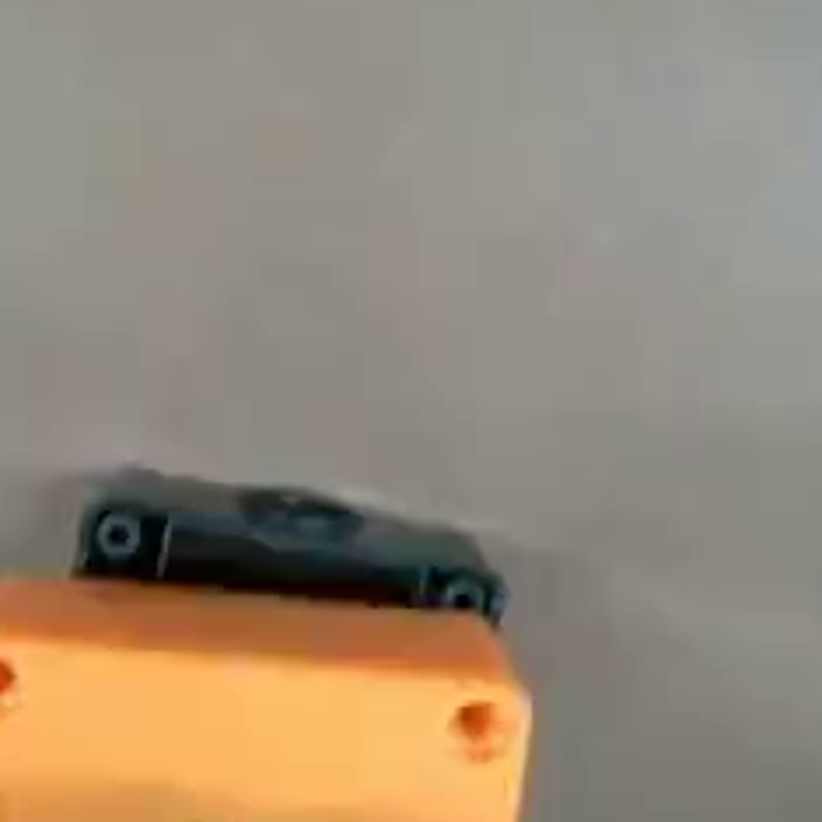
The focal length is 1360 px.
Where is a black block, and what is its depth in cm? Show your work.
Pixel: (292, 540)
Endpoints: (82, 519), (496, 570)
Apparent size = √((496 − 82)² + (570 − 519)²) = 417 px
True size ≈ 6.8 cm
Depth = focal length × true size ÷ apparent size = 1360 × 6.8 ÷ 417 = 22.2 cm
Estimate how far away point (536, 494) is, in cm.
25.3
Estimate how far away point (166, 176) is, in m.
0.242
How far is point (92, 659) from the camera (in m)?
0.167
